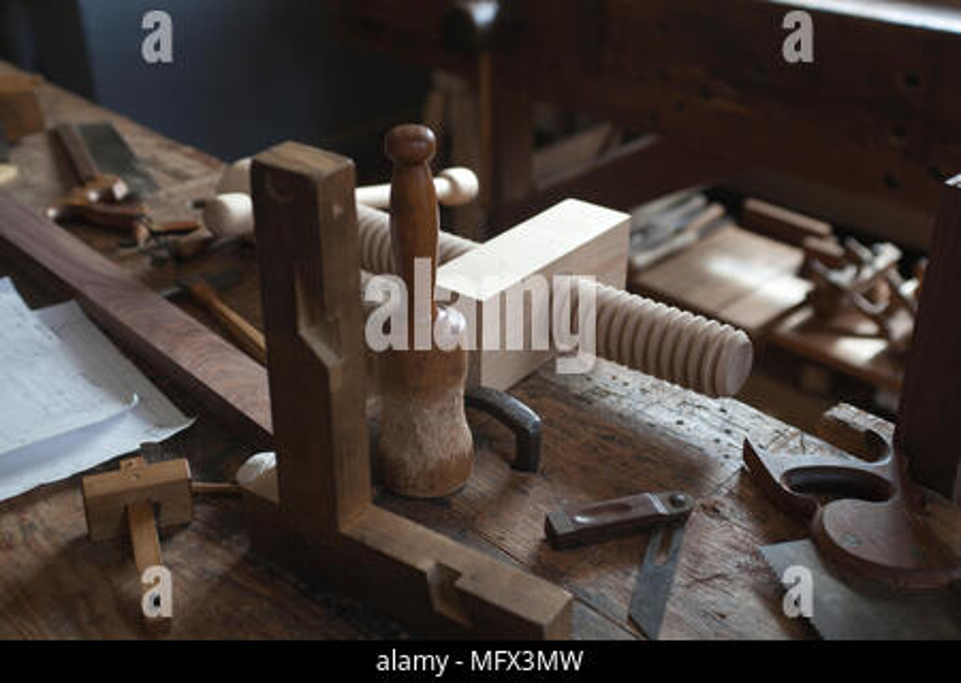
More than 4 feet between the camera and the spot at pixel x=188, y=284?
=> yep
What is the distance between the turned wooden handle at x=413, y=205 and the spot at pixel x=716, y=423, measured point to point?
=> 1.5 feet
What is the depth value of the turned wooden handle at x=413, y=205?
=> 4.2 feet
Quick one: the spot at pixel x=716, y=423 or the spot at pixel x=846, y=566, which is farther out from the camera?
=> the spot at pixel x=716, y=423
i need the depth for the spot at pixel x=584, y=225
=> 5.4 feet
